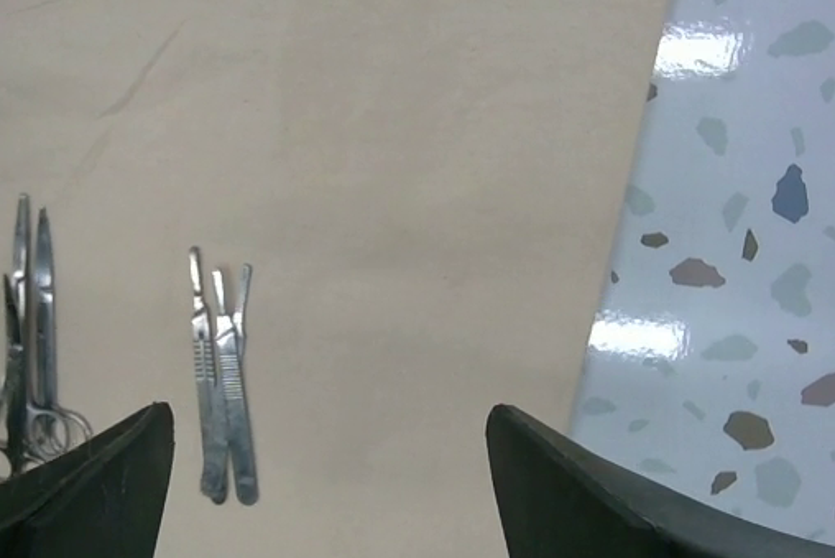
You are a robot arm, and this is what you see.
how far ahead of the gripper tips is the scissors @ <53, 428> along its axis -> The scissors @ <53, 428>: 0.108 meters.
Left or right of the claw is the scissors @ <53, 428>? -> Left, I think.
